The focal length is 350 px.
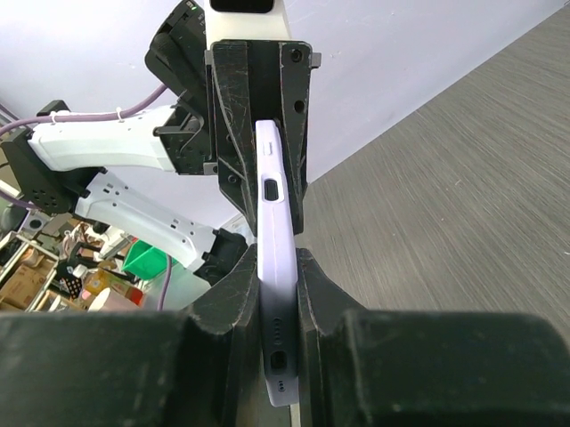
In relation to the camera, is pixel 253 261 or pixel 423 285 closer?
pixel 253 261

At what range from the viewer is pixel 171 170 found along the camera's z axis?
0.381 meters

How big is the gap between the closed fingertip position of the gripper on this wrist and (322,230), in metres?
0.501

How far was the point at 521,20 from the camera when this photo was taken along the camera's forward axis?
26.05 inches

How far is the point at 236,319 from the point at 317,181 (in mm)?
703

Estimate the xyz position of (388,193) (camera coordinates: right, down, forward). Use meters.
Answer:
(0.174, -0.033, 0.592)

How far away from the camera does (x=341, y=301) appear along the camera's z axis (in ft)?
0.284

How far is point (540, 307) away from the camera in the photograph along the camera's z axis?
0.341 meters

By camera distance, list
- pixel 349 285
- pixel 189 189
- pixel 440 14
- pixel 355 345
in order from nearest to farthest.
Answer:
pixel 355 345
pixel 349 285
pixel 440 14
pixel 189 189

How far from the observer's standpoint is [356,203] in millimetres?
630

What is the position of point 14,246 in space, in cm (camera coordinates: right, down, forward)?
(-291.9, 36.2, 370.6)

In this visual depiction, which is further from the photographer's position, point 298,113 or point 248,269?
point 298,113

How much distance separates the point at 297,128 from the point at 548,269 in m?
0.320

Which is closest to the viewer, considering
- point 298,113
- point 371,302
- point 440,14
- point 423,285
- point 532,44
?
point 298,113

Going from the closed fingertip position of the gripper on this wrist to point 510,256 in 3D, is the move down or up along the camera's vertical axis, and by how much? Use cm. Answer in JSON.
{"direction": "down", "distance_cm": 3.1}

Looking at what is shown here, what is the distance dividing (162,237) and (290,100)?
364 mm

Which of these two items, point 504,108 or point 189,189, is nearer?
point 504,108

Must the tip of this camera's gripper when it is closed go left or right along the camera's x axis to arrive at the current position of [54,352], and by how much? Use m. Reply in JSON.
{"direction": "left", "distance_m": 0.018}

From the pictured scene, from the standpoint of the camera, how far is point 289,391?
10.8 cm

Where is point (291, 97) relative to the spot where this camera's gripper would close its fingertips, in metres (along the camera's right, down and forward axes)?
(0.006, -0.090, 0.068)

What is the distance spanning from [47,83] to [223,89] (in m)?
0.670

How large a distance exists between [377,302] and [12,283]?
13.537 ft

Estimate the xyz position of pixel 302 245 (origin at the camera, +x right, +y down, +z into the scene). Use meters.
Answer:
(0.030, 0.062, 0.660)

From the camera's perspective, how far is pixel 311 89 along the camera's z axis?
72.2 centimetres

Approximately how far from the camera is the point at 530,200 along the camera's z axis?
41.7 cm

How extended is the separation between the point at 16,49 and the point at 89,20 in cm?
15.6

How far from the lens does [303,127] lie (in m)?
0.219
